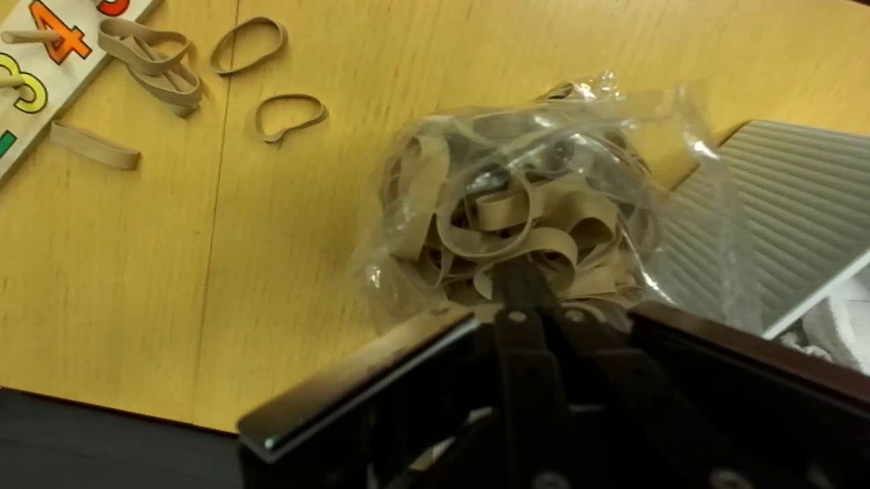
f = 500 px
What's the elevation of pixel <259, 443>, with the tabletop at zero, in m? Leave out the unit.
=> 0.290
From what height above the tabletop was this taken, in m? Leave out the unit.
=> 0.352
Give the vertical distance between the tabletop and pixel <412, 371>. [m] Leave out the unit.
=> 0.265
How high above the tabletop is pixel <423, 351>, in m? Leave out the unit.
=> 0.261
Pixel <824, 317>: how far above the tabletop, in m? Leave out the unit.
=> 0.044
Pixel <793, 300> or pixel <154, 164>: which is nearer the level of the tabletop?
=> pixel <154, 164>
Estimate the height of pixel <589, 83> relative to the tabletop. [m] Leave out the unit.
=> 0.000
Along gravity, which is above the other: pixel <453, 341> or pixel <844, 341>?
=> pixel <453, 341>
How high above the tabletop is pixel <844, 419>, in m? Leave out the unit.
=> 0.283
